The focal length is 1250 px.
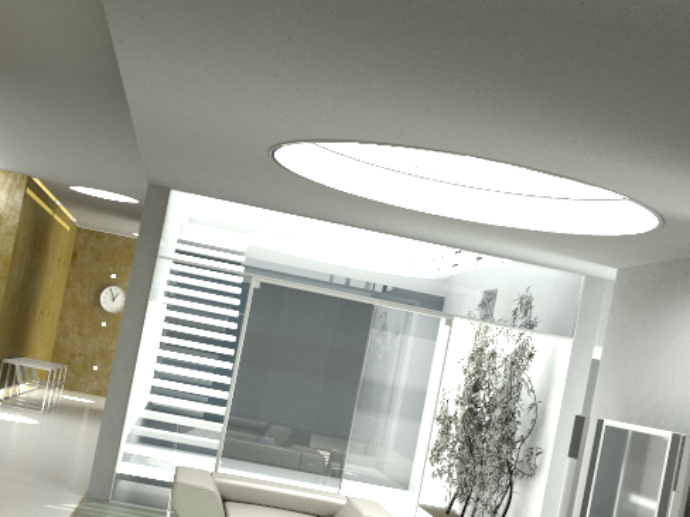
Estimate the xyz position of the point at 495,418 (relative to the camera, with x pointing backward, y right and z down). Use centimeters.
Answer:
(-1216, 147, 157)

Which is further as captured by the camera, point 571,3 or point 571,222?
point 571,222

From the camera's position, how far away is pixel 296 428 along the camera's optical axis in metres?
10.7

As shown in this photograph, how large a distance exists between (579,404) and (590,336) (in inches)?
24.0

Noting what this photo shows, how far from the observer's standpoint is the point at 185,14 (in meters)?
4.94

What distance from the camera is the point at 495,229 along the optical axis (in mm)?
9345

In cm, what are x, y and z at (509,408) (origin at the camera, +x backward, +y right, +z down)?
(-1267, 167, 153)

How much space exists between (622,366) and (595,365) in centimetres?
161

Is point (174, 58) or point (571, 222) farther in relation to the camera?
point (571, 222)

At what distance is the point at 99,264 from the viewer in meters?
25.5

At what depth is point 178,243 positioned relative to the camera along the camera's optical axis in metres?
10.7

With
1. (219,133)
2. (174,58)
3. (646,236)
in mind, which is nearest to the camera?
(174,58)

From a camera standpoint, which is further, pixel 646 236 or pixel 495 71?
pixel 646 236

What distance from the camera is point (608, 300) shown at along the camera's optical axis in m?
11.1

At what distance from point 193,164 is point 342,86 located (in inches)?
140

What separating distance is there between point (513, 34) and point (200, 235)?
6.65 meters

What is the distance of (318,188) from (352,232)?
1917 mm

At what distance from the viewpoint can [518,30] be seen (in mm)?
4288

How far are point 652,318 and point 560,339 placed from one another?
87.1 inches

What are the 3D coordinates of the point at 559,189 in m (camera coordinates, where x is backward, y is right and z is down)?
(-8.75, 1.49, -0.47)

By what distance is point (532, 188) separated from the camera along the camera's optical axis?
29.2ft

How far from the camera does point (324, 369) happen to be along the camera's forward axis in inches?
422

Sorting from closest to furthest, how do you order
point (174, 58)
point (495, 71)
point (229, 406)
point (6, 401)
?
point (495, 71), point (174, 58), point (229, 406), point (6, 401)
